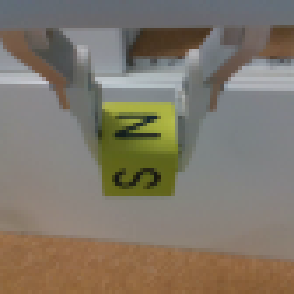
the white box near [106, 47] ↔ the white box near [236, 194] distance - 0.221 metres
